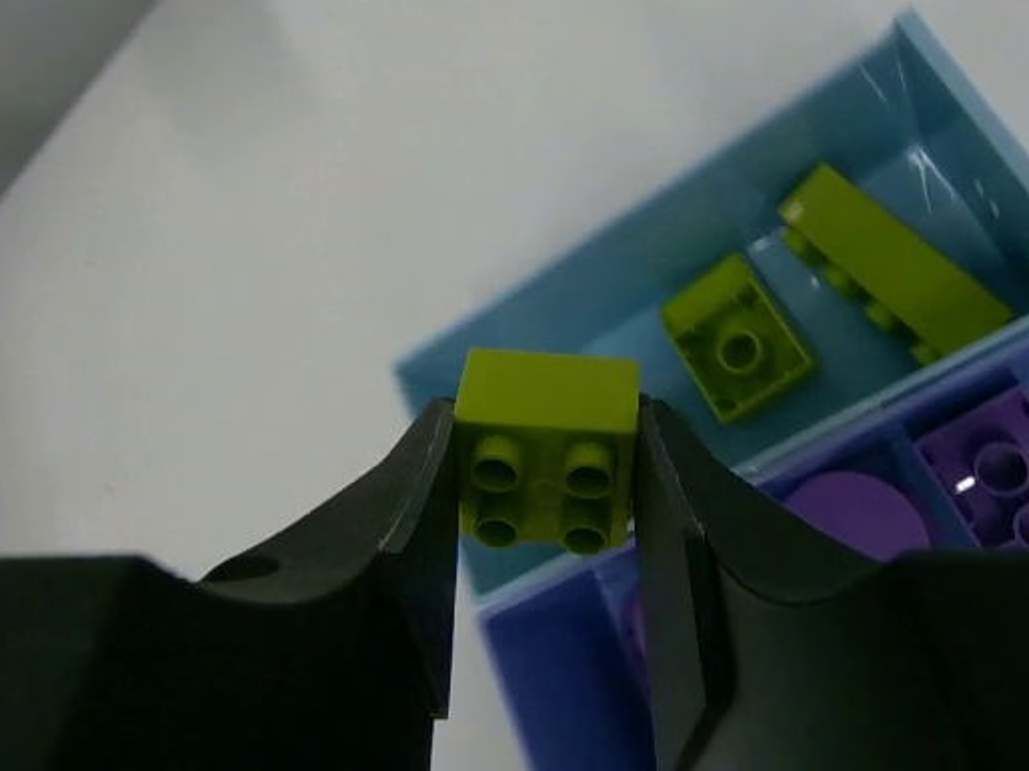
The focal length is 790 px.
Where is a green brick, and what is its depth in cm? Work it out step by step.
Position in the image: (743, 355)
Edges: (696, 281), (772, 399)
Apparent span = sqrt((772 - 696)^2 + (399 - 281)^2) = 140 px
True span: about 4.3 cm
Distance = focal length * true span / apparent span = 790 * 4.3 / 140 = 24.3 cm
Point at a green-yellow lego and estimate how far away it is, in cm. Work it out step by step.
Position in the image: (543, 421)
Edges: (536, 540), (551, 354)
Apparent span = sqrt((551 - 536)^2 + (540 - 354)^2) = 187 px
True span: about 3.4 cm
Distance = focal length * true span / apparent span = 790 * 3.4 / 187 = 14.4 cm
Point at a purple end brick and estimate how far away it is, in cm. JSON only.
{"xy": [1015, 481], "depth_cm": 19.3}
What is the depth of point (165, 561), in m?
0.366
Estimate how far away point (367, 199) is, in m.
0.344
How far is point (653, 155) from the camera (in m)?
0.281
